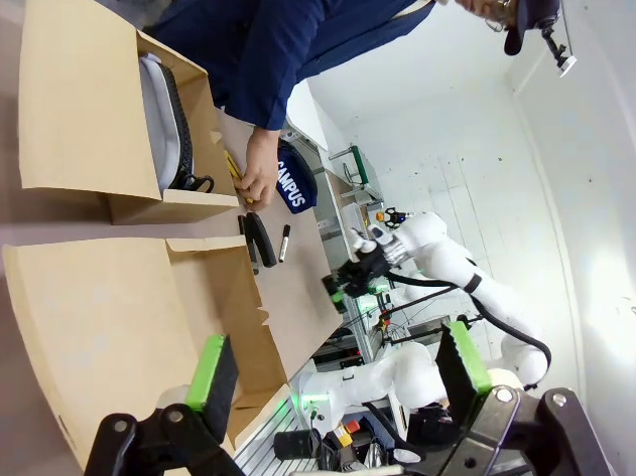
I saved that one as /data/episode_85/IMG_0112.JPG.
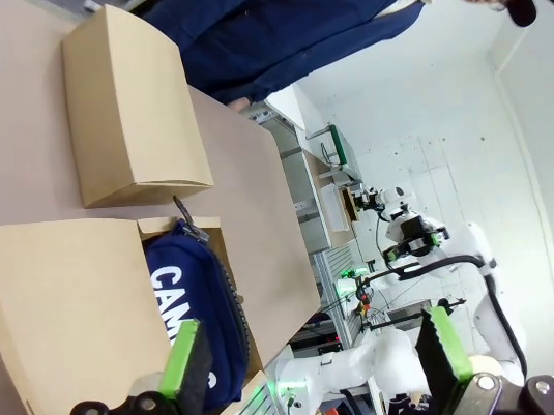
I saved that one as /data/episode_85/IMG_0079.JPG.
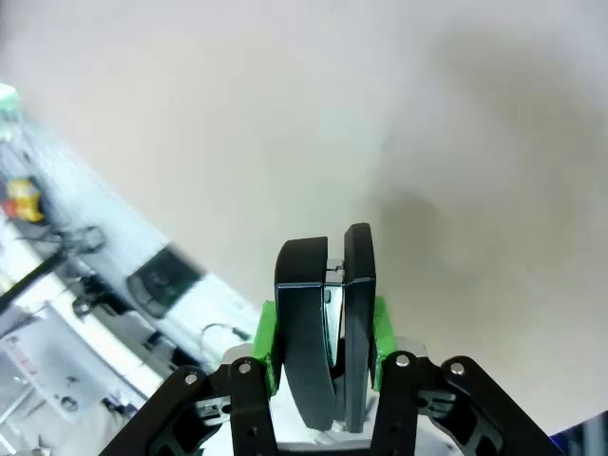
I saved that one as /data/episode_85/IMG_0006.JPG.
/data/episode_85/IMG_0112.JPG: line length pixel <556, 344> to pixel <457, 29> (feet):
10.6
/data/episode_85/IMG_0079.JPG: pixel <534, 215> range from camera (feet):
10.2
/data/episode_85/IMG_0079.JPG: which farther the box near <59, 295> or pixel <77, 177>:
pixel <77, 177>
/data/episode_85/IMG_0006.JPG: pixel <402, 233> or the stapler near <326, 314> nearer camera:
stapler near <326, 314>
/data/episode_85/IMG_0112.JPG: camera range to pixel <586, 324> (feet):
9.8
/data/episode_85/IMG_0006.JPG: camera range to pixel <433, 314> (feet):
0.7
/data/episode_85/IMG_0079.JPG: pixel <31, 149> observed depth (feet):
1.1
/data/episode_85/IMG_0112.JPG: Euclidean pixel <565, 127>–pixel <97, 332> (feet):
11.6
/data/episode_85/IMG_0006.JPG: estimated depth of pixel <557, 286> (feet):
0.5
